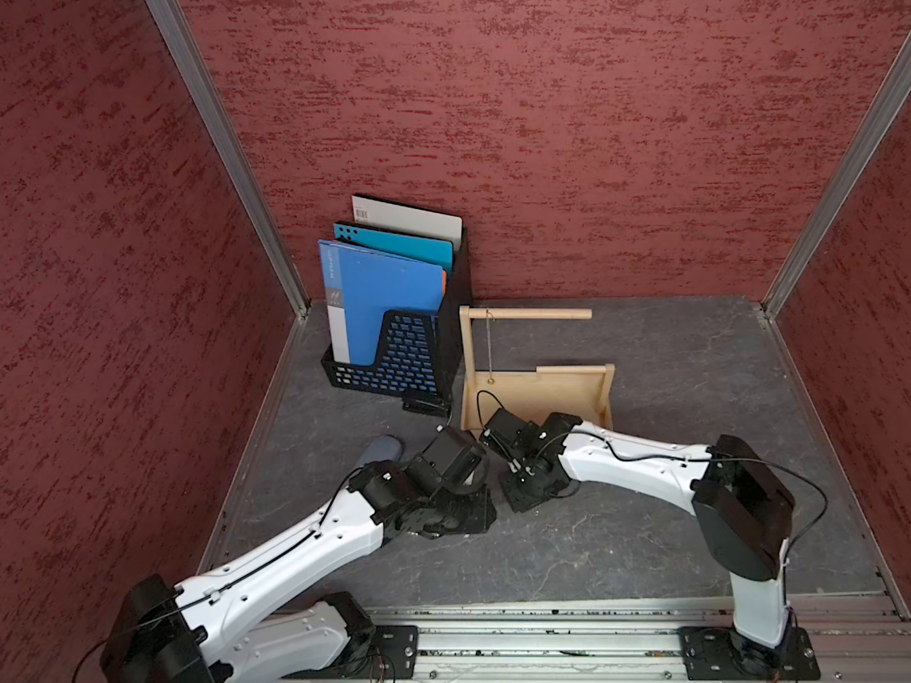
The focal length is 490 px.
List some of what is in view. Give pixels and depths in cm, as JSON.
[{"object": "teal folder", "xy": [403, 245], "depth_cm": 91.9}, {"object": "white grey folder", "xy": [388, 215], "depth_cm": 99.8}, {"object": "black mesh file holder", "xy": [422, 359], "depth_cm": 94.2}]
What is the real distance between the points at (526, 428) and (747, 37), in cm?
72.4
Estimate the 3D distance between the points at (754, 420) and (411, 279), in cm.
75.5
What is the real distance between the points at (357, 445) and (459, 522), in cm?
39.5
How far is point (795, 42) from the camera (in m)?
0.811
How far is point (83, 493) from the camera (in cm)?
63.9
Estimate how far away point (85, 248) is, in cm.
64.2
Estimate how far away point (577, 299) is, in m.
1.248
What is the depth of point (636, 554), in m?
0.856
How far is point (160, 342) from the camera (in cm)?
77.8
